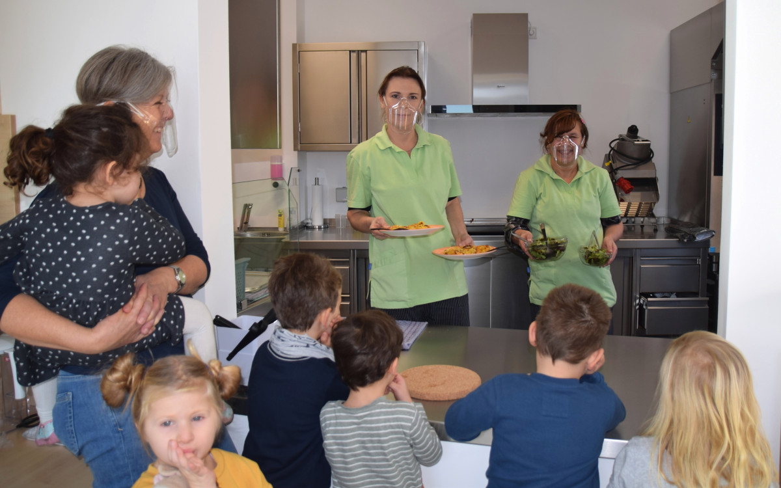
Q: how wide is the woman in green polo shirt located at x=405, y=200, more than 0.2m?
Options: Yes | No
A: Yes
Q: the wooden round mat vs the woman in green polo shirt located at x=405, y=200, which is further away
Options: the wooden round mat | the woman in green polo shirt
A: the woman in green polo shirt
